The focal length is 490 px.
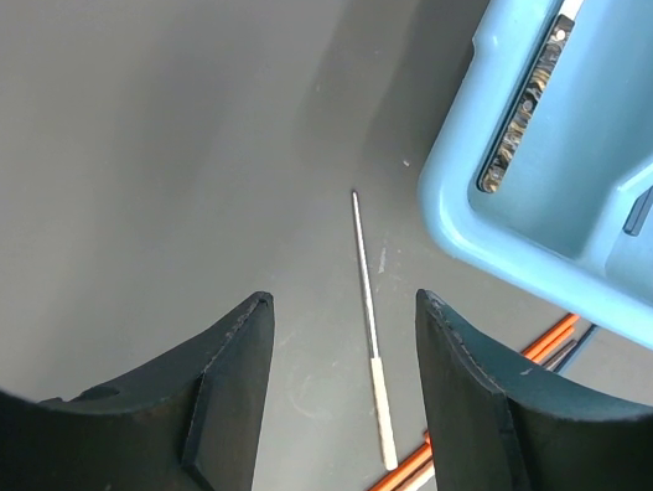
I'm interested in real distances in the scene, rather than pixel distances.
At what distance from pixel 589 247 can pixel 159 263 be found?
0.788 feet

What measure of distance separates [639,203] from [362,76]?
0.713 feet

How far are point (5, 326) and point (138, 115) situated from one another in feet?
0.414

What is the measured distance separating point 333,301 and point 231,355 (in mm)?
196

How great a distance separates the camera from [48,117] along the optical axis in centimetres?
23.5

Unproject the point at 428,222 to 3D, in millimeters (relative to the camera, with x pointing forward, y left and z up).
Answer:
(202, -43, 10)

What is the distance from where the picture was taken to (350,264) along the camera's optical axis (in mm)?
290

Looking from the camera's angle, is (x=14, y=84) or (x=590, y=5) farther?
(x=590, y=5)

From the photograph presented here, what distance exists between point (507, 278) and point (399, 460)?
171 millimetres

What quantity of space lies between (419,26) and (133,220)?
0.191 m

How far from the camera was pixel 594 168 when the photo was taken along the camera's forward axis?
1.008 feet

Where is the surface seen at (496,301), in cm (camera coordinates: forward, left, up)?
(32.2, -11.4, -3.8)

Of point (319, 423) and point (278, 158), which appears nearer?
point (278, 158)

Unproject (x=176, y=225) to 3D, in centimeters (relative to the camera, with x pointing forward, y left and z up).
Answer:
(26.0, 8.0, 1.1)

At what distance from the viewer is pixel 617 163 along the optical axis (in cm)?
28.6

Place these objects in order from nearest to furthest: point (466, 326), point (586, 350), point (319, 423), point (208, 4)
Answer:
point (466, 326)
point (208, 4)
point (319, 423)
point (586, 350)

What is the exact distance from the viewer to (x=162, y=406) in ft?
0.214

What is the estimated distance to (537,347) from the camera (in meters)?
0.335

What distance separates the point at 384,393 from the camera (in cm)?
31.1

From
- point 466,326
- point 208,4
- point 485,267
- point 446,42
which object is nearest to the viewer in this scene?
point 466,326

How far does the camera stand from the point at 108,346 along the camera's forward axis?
0.262 meters

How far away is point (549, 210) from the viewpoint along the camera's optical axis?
1.018ft

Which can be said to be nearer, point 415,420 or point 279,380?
point 279,380
